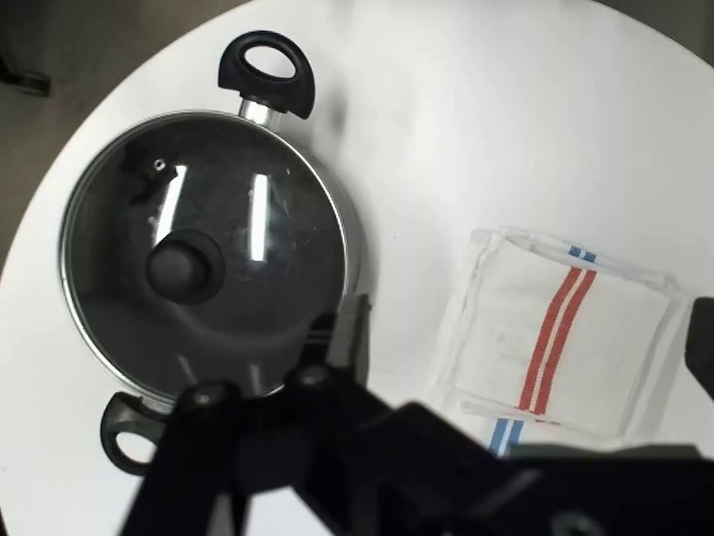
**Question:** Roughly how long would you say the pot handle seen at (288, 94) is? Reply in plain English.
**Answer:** close to 7.6 cm

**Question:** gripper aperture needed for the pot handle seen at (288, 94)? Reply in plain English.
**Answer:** It's about 5.4 cm across.

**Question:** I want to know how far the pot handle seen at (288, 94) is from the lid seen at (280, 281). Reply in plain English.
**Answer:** approx 20.4 cm

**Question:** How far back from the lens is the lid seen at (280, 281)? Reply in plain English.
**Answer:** Depth: 58.3 cm.

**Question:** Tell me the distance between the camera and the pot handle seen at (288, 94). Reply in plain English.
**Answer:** Looks like 45.2 cm.

